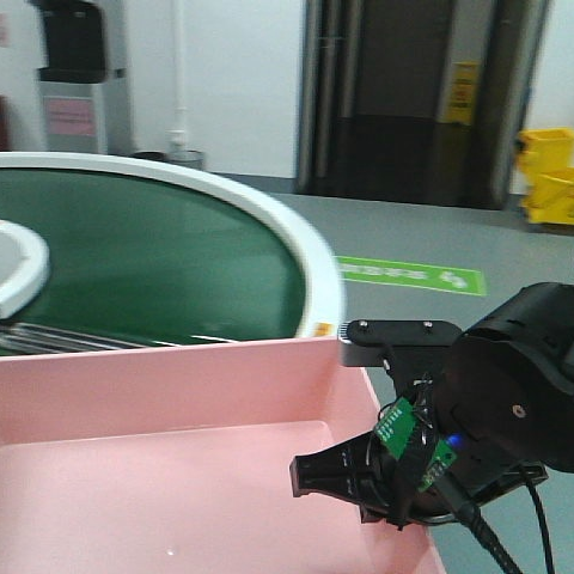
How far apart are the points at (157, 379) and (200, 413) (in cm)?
6.0
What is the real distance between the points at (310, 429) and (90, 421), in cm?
20.1
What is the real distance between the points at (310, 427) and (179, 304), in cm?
55.8
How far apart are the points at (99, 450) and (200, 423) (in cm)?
9.1
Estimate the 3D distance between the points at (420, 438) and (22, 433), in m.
0.364
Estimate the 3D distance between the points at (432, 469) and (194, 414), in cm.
28.6
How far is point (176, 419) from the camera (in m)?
0.532
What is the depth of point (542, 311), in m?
0.247
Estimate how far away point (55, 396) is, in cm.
49.3
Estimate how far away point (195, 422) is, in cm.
53.8
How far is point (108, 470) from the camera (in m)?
0.505
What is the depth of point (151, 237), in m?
1.338
